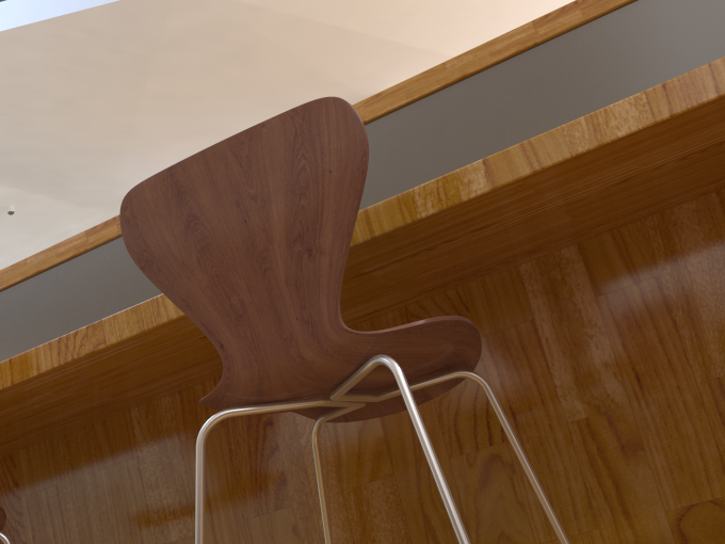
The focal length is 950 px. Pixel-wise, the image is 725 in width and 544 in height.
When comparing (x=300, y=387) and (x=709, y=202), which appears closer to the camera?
(x=300, y=387)

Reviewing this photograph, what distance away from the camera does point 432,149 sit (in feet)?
6.26

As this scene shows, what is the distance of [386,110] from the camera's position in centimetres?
196

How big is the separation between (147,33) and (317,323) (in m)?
5.68

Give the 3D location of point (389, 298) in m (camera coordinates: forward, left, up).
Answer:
(1.73, -0.05, -0.05)

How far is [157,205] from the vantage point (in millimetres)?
1292

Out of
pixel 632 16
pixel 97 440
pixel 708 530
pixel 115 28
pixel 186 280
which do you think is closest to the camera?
pixel 186 280

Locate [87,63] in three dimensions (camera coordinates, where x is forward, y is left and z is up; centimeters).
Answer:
(696, 199, 151)

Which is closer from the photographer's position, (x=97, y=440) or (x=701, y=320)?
(x=701, y=320)

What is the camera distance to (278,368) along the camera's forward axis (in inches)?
47.8

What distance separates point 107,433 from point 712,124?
147cm

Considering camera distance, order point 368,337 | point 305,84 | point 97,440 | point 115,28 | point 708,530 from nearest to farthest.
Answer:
point 368,337 < point 708,530 < point 97,440 < point 115,28 < point 305,84

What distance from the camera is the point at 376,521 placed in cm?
180

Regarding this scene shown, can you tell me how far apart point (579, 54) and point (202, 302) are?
36.9 inches

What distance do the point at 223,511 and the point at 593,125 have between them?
3.81ft

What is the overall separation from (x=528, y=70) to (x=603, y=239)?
0.39m

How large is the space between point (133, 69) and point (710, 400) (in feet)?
20.4

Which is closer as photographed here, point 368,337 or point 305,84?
point 368,337

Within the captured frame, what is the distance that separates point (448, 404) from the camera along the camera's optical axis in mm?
1767

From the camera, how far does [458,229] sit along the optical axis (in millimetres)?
1436

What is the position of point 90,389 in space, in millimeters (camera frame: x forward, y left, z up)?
(1839, 519, -225)

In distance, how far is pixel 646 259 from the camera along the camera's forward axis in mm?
1631

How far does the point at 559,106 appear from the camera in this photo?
1793 millimetres
